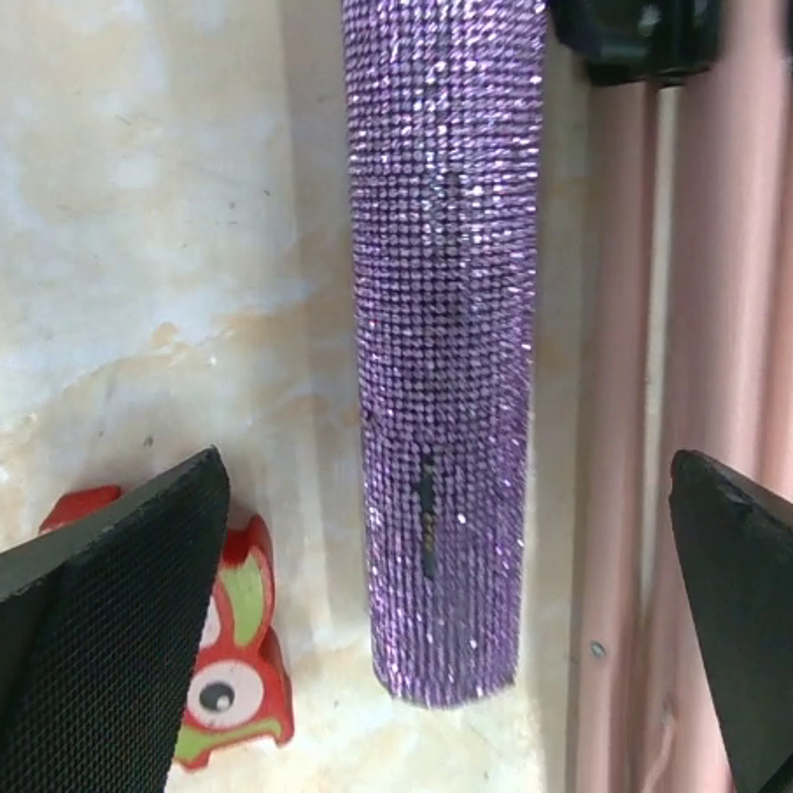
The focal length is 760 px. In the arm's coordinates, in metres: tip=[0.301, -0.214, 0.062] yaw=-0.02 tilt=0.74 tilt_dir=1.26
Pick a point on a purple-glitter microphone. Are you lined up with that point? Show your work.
Purple-glitter microphone: at (445, 9)
Where the gripper would land if lowered straight down: (440, 459)
Error right in the picture ≈ -0.001 m
Error up in the picture ≈ 0.086 m
Picture right, in the arm's axes = (cos(yaw), sin(yaw)) = (cos(-0.02), sin(-0.02)) = (1.000, -0.020)
Picture up, in the arm's axes = (-sin(yaw), cos(yaw)) = (0.020, 1.000)
Move = error right × picture right + error up × picture up = -0.001 × (1.000, -0.020) + 0.086 × (0.020, 1.000) = (0.001, 0.086) m
Target = tip + move = (0.301, -0.214) + (0.001, 0.086) = (0.302, -0.128) m
Length of the move = √(0.001² + 0.086²) = 0.086 m
Lined up (within 0.02 m)? 0.086 ≥ 0.02, so no
